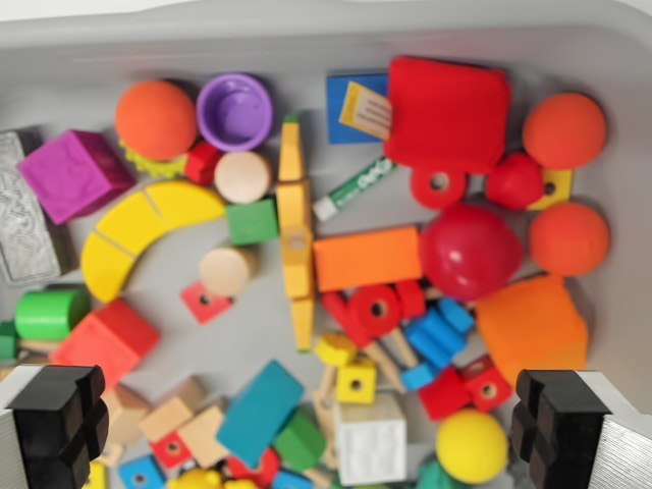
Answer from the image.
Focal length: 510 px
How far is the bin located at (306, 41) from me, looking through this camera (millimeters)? roughly 334 millimetres
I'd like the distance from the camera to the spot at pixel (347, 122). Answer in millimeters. roughly 324 millimetres
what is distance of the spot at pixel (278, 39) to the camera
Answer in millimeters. roughly 330 millimetres
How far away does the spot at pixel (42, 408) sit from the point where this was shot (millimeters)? roughly 89 millimetres
